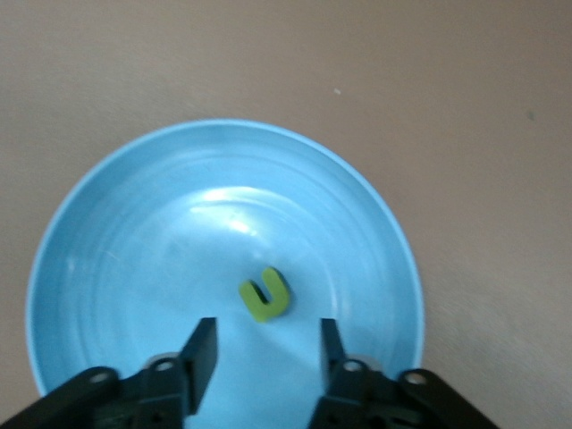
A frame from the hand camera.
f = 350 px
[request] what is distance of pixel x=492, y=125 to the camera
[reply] 196 mm
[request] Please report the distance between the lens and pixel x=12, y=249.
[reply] 205 mm
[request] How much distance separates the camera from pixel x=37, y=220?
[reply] 204 mm
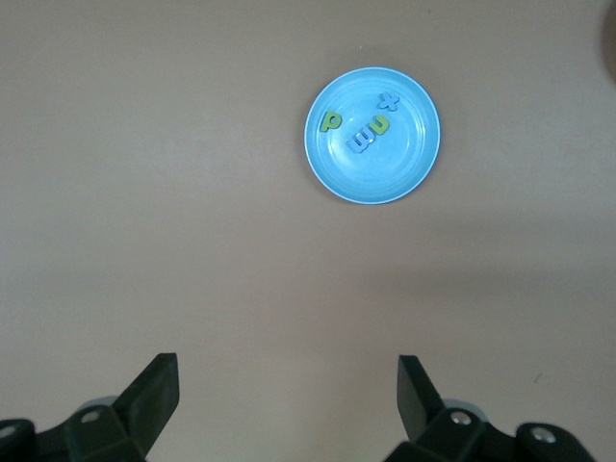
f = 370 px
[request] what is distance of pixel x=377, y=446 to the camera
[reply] 651 mm
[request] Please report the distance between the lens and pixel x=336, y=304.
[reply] 622 mm
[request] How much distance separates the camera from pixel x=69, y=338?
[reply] 670 mm
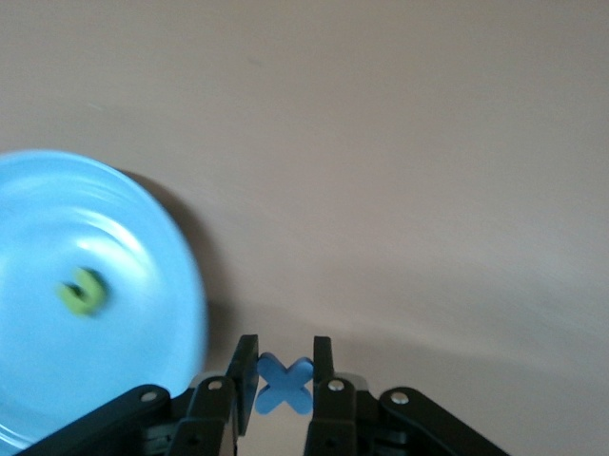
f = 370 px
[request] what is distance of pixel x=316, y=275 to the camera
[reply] 224 mm
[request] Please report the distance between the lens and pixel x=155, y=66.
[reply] 240 mm
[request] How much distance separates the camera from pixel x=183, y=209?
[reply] 232 mm
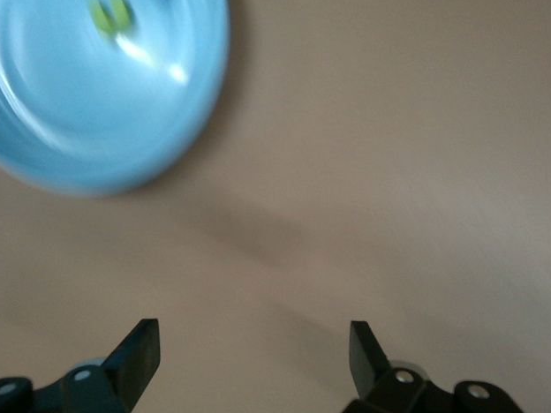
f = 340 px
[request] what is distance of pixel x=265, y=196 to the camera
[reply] 234 mm
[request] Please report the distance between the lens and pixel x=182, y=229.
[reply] 244 mm
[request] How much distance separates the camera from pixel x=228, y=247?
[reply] 242 mm
